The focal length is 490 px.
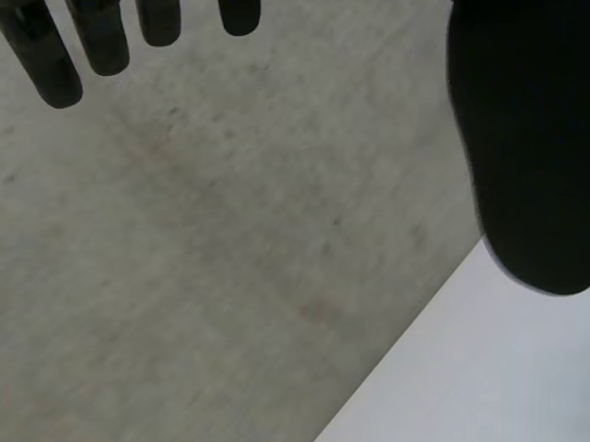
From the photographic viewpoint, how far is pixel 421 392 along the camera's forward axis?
0.506 meters

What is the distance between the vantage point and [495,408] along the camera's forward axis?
15.94 inches

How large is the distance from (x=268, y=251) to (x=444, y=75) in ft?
1.295

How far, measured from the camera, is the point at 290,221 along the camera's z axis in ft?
2.161

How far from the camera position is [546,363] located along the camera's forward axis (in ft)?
1.318

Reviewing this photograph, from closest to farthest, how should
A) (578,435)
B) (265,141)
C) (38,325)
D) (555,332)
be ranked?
(578,435) → (555,332) → (38,325) → (265,141)

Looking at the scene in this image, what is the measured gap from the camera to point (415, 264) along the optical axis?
0.699 metres

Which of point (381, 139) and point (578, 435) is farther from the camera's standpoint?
point (381, 139)

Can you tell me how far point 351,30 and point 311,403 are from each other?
53.3 centimetres

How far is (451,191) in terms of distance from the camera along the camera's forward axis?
736 millimetres

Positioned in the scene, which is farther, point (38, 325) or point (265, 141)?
point (265, 141)

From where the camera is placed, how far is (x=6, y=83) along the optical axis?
585 mm

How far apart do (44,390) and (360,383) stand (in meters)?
0.384

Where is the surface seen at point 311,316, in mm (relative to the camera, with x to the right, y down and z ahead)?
(21, 124, 644)

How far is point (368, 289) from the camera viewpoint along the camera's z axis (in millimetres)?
673

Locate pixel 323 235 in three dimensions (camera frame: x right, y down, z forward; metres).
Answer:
(0.037, 0.019, 0.668)

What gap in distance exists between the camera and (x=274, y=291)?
63.6cm

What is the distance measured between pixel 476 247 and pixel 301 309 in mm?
261

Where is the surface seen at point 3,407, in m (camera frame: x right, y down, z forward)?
(-0.326, 0.210, 0.525)

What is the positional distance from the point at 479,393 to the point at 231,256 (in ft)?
1.062

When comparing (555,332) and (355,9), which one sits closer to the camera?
(555,332)

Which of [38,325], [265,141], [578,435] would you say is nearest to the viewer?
[578,435]

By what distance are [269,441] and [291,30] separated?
558 millimetres
